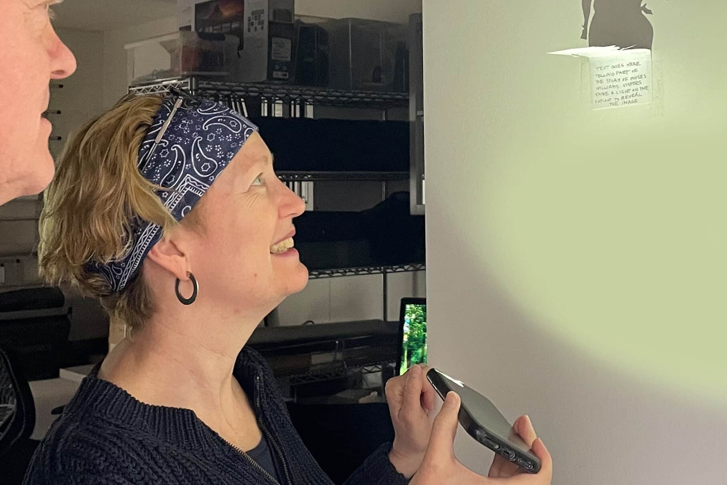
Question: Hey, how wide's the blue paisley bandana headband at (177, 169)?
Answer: About 0.08m, judging by the image.

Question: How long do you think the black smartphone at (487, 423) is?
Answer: I'd say 0.14m.

